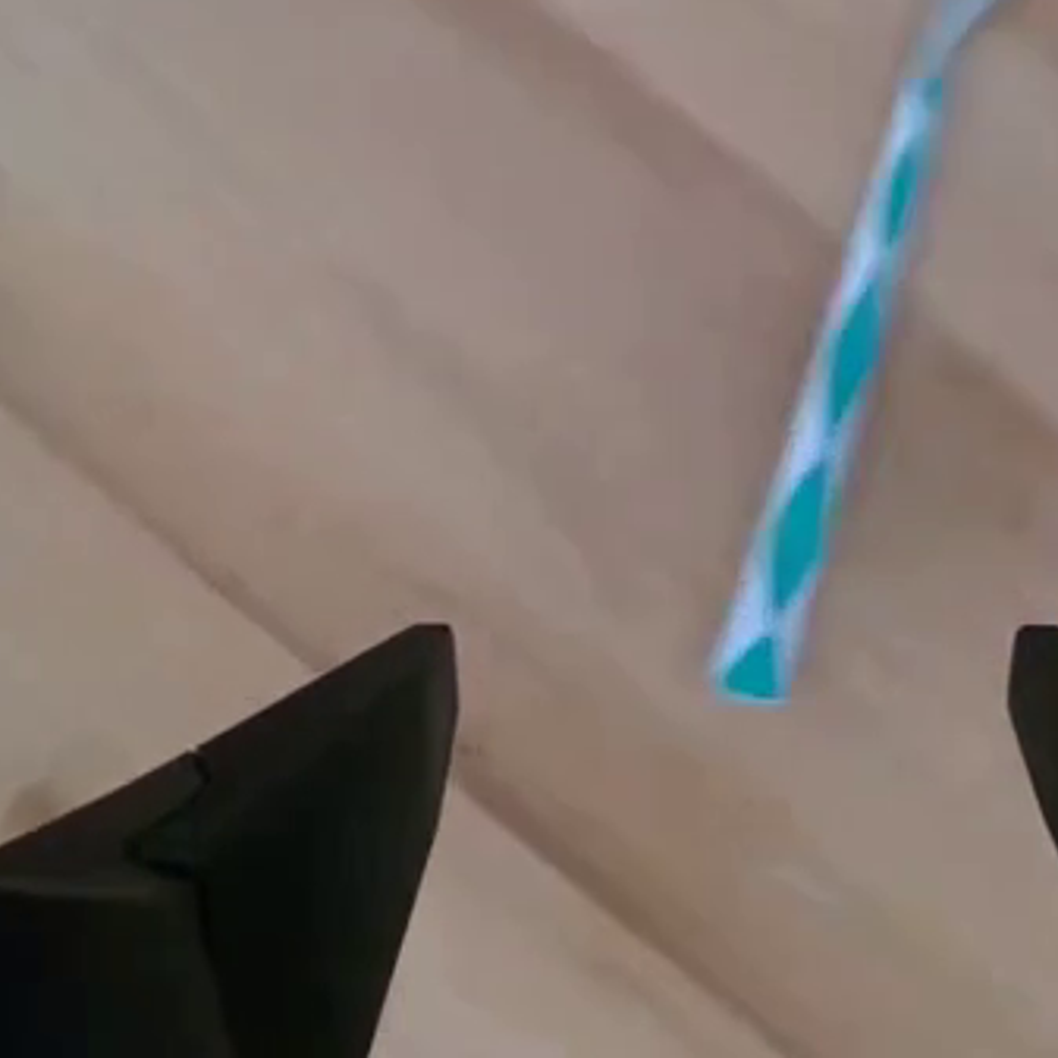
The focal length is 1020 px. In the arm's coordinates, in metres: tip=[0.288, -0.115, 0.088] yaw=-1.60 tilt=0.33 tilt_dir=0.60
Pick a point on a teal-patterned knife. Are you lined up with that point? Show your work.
Teal-patterned knife: pixel (817, 475)
Spot straight below the gripper: (792, 564)
Offset right in the picture ≈ 0.005 m
Offset up in the picture ≈ 0.017 m
Picture right, in the arm's axes = (cos(yaw), sin(yaw)) = (cos(-1.60), sin(-1.60)) = (-0.029, -1.000)
Picture up, in the arm's axes = (-sin(yaw), cos(yaw)) = (1.000, -0.029)
Move = offset right × picture right + offset up × picture up = 0.005 × (-0.029, -1.000) + 0.017 × (1.000, -0.029) = (0.017, -0.005) m
New position = tip + move = (0.288, -0.115) + (0.017, -0.005) = (0.305, -0.120) m
Length of the move = √(0.017² + (-0.005)²) = 0.018 m
Lined up (within 0.02 m)? 0.018 < 0.02, so yes
